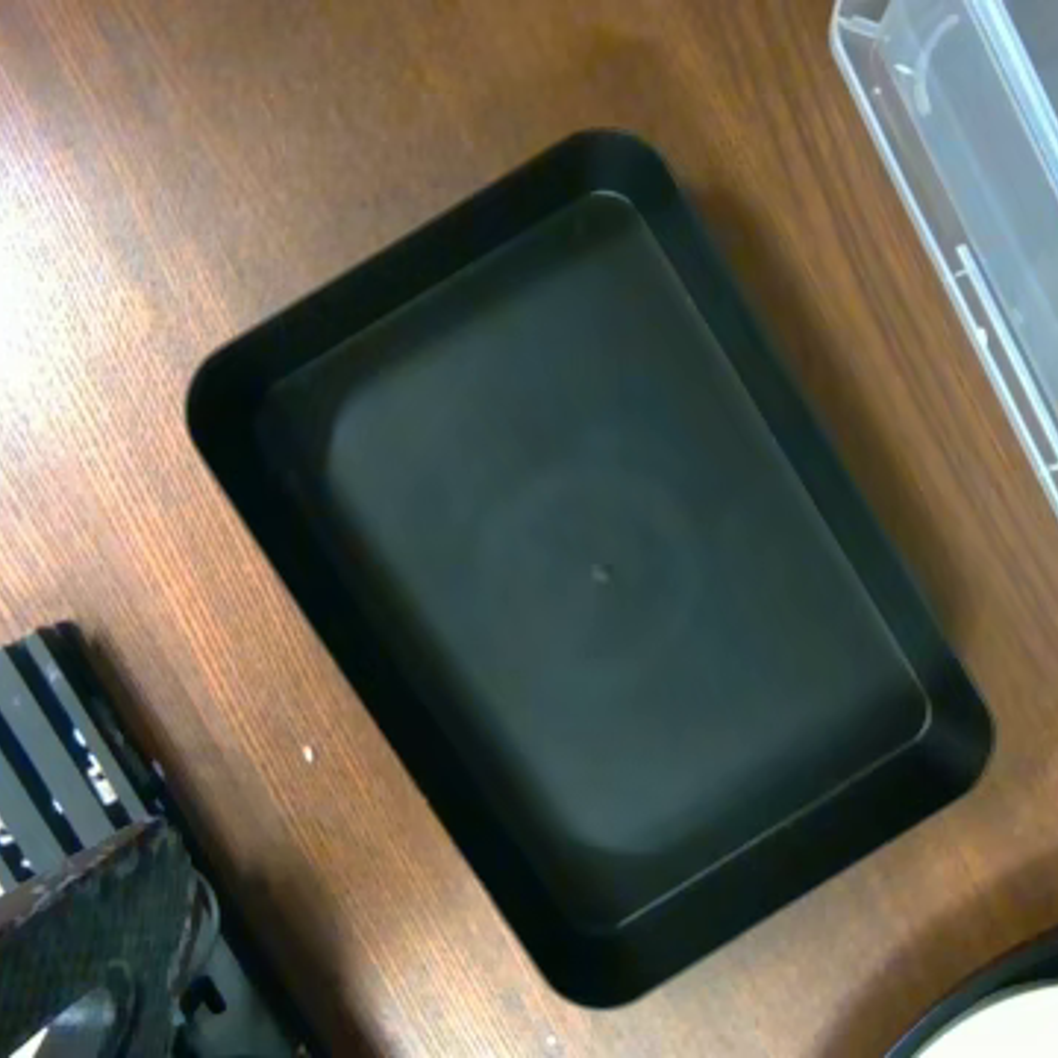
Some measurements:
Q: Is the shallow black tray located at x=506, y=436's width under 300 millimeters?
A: Yes
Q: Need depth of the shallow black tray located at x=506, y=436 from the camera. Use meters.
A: Roughly 0.362 meters.
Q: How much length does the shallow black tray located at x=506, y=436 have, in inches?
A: Approximately 11.2 inches.
